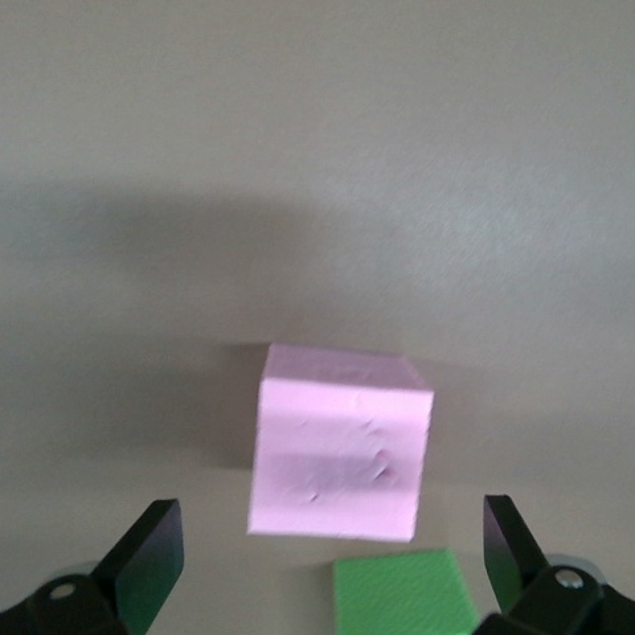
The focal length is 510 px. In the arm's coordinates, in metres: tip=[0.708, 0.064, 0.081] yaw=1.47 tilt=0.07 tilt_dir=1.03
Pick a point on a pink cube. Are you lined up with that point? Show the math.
Pink cube: at (340, 442)
Spot straight below the gripper: (332, 467)
Gap right in the image ≈ 0.003 m
Gap up in the image ≈ 0.009 m
Image right, in the arm's axes = (cos(yaw), sin(yaw)) = (cos(1.47), sin(1.47)) = (0.101, 0.995)
Image up, in the arm's axes = (-sin(yaw), cos(yaw)) = (-0.995, 0.101)
Move = gap right × image right + gap up × image up = 0.003 × (0.101, 0.995) + 0.009 × (-0.995, 0.101) = (-0.009, 0.004) m
Goal = tip + move = (0.708, 0.064) + (-0.009, 0.004) = (0.699, 0.068) m
Distance to move = √((-0.009)² + 0.004²) = 0.010 m
Lined up (within 0.02 m)? 0.010 < 0.02, so yes
